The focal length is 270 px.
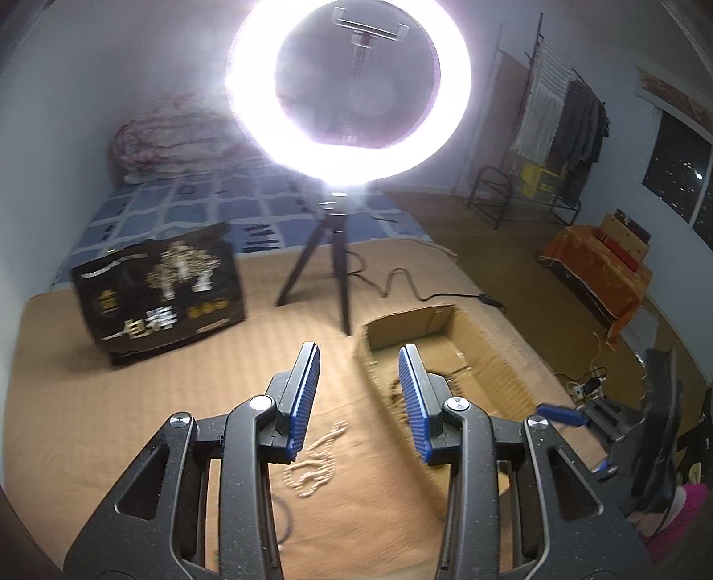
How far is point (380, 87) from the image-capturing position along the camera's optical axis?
0.246m

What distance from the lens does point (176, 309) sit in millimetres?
299

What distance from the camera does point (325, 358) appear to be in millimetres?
368

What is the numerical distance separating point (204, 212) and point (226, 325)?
423 mm

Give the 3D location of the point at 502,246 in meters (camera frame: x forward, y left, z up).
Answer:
(1.556, -0.921, 0.220)

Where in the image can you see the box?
(446, 330)

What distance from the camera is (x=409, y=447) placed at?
24.3 centimetres

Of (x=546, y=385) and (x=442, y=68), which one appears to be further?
(x=546, y=385)

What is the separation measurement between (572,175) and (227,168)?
2632 millimetres

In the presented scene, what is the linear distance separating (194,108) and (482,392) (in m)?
1.106

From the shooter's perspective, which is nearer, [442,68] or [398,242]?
[442,68]

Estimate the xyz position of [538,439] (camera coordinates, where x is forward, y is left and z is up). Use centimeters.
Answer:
(5.6, -5.2, -4.6)

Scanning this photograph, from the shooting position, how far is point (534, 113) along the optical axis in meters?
1.329

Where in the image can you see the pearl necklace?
(312, 464)

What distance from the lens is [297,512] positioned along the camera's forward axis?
0.201 metres

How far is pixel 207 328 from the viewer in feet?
1.115

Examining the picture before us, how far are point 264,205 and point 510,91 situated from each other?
7.262 feet

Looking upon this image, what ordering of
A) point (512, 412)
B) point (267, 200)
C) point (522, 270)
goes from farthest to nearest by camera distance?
1. point (522, 270)
2. point (267, 200)
3. point (512, 412)

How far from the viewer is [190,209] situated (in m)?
0.635
